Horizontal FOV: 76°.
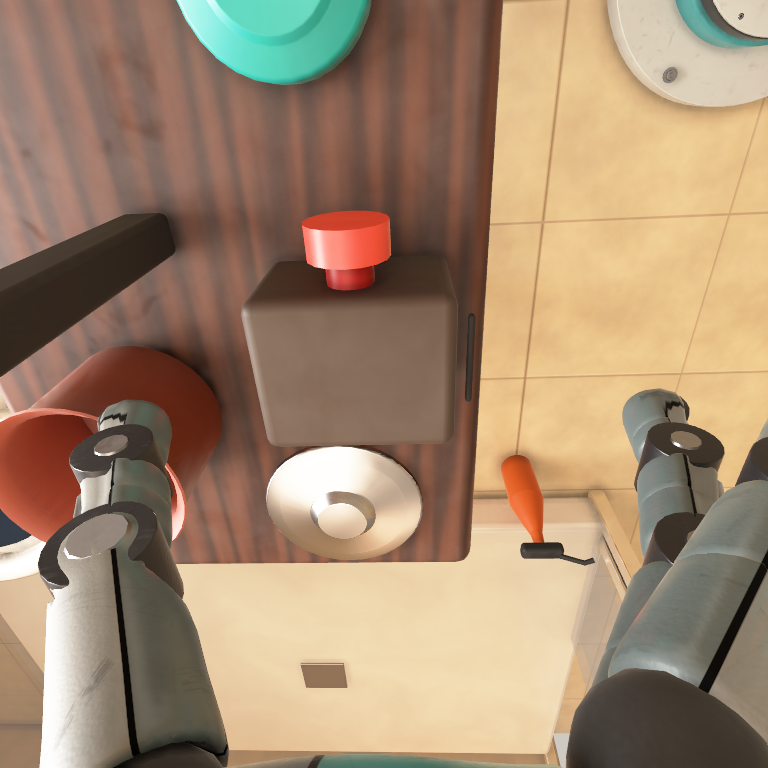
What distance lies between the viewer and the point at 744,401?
1.31 metres

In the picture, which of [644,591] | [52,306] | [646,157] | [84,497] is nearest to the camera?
[644,591]

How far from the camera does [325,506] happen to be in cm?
42.3

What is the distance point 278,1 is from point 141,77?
4.00 inches

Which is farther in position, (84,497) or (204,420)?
(204,420)

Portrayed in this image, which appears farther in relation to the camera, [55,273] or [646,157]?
[646,157]

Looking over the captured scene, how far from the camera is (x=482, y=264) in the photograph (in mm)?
336

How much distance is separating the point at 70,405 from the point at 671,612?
333mm

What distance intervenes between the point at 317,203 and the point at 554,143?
88.2cm

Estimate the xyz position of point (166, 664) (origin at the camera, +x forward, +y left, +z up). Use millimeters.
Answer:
(63, 28, -36)

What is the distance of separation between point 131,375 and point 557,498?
1395mm

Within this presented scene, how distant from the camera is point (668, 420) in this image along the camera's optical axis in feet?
0.34

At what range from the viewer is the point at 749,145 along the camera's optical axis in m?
1.00

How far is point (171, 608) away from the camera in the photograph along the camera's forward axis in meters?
0.07

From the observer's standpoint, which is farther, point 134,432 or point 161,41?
point 161,41

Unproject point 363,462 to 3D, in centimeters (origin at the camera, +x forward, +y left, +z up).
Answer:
(41.4, 1.7, -6.7)

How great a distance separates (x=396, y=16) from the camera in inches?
10.38

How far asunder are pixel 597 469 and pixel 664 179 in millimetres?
799

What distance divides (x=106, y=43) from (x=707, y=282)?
126.4cm

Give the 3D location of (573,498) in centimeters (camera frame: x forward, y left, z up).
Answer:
(148.4, -57.6, -34.8)

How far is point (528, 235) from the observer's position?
3.618 ft

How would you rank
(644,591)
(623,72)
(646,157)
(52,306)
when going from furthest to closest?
(646,157) → (623,72) → (52,306) → (644,591)

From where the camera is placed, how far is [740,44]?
833 mm
